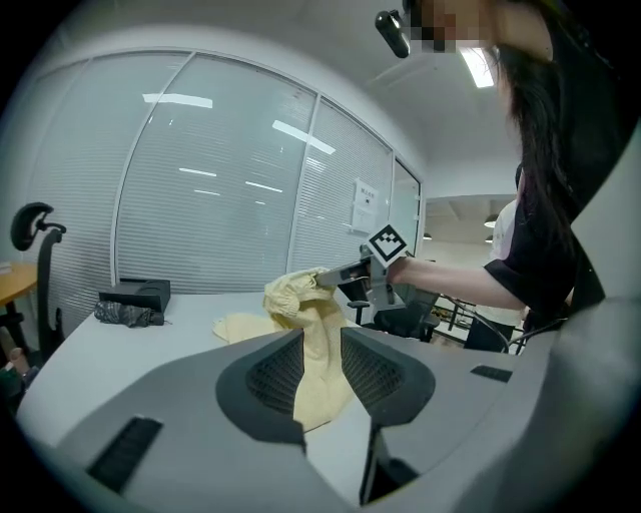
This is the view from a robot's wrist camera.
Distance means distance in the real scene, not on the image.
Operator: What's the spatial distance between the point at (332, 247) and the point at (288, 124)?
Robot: about 96.8 centimetres
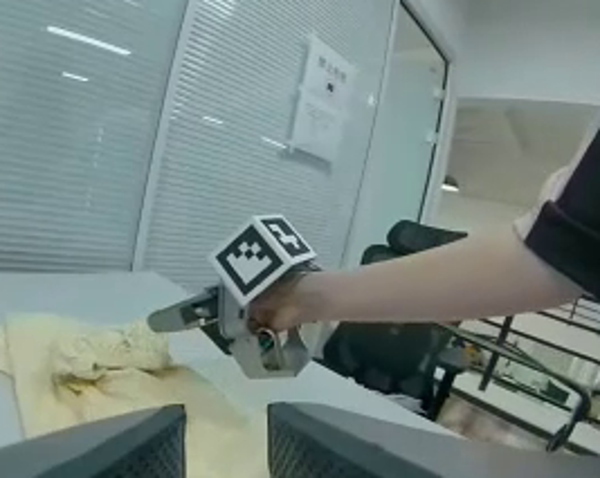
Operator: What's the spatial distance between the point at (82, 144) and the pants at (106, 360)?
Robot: about 62.4 centimetres
